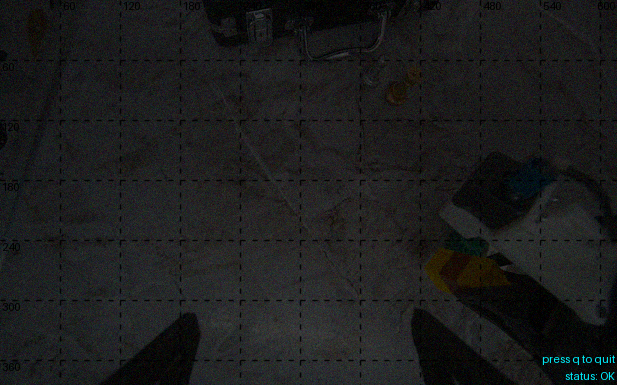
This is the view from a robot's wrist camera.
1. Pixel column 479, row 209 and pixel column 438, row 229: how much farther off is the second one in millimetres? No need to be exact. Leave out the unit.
147
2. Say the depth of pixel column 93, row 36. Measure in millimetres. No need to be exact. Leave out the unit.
244
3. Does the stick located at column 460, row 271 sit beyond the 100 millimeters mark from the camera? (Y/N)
Y
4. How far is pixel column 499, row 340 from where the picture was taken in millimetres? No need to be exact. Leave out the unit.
287
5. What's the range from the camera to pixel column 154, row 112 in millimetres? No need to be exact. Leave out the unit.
247
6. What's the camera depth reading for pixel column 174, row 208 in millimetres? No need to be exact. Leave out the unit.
243
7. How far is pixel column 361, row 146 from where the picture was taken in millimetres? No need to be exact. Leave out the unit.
279
